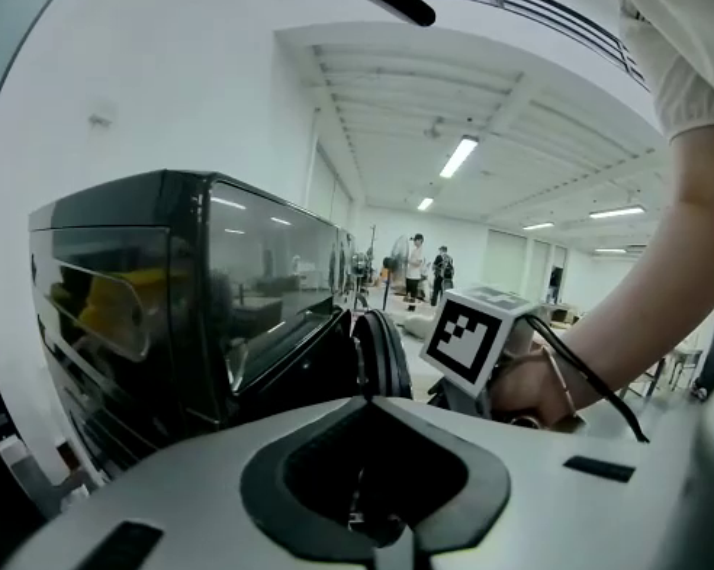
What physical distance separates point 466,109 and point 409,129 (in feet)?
3.345

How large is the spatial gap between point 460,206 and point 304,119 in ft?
13.646

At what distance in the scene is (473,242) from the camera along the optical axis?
4.794 m

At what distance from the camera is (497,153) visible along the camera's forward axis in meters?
2.805

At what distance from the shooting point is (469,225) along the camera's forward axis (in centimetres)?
482.0

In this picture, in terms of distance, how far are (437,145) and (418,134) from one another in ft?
1.352

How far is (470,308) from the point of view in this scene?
16.1 cm

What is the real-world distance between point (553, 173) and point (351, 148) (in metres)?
3.676

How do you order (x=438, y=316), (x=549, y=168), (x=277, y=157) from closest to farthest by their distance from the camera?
(x=438, y=316)
(x=277, y=157)
(x=549, y=168)

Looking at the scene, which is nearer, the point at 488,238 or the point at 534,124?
the point at 534,124

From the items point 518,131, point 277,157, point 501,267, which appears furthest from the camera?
point 501,267

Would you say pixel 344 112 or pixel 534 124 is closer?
pixel 534 124

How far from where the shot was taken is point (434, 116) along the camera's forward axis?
7.852 ft

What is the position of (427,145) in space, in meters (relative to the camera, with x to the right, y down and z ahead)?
(1.178, -2.371, 3.234)

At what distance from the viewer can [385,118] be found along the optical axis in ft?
8.866

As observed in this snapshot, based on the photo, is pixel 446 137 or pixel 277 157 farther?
pixel 446 137

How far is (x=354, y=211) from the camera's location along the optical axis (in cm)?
523.8

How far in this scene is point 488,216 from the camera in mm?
4701

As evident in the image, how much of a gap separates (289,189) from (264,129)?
26.60 inches

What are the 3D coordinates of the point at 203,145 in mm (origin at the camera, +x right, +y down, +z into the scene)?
(-786, -715, 880)

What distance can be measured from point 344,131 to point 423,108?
1392mm

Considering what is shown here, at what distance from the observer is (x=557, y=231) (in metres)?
4.246

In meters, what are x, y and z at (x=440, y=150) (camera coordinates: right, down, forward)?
(1.408, -2.313, 3.238)
